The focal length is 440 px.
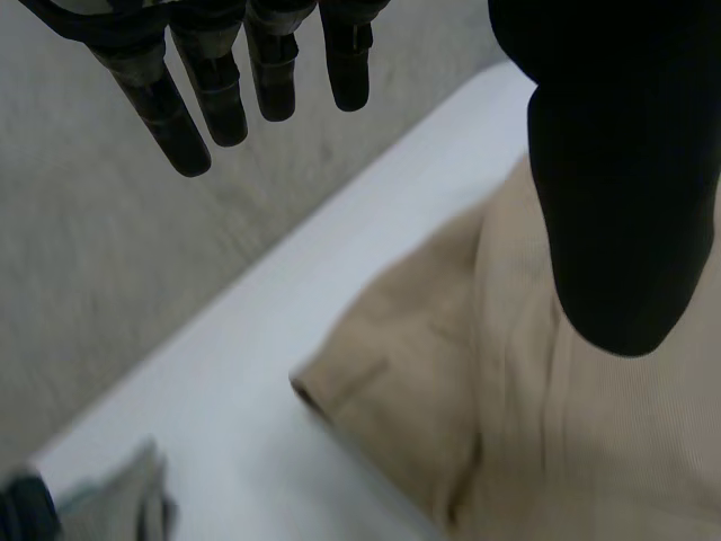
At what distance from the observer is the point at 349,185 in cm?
77.7

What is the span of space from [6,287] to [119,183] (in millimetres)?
178

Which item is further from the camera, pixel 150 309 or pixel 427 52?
pixel 427 52

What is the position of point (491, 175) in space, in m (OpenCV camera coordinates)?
(0.154, -0.117, 0.524)

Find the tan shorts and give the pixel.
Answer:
(508, 428)

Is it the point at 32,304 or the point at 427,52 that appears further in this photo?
the point at 427,52

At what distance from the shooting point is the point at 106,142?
55.5cm

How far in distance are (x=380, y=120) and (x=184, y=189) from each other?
380 mm

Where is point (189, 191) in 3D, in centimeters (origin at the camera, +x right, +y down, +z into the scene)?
(-24.3, -11.8, 62.3)

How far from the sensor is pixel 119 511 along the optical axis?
30.0cm

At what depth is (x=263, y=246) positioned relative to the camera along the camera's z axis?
27.58 inches

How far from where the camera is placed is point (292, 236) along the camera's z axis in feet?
2.35

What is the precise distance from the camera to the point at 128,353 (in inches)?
23.58

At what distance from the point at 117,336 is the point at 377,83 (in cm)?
59.5

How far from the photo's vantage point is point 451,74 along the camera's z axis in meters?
0.91

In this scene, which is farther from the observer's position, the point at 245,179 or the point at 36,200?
the point at 245,179

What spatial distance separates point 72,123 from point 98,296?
216mm

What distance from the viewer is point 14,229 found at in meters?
0.51
